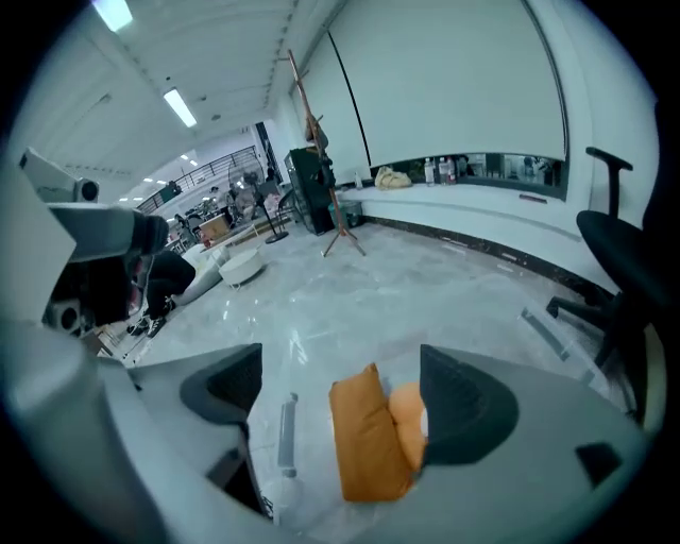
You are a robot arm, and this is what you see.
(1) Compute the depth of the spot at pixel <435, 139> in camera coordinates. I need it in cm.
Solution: Approximately 87.5 centimetres.
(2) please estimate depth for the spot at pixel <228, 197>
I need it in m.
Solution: Approximately 4.543 metres.
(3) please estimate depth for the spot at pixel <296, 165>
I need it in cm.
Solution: Approximately 157.9 centimetres.
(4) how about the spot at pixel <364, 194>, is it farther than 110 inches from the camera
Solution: No.
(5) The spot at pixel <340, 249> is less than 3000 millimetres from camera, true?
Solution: Yes.
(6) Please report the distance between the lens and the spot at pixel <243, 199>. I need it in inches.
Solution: Approximately 159.8 inches.
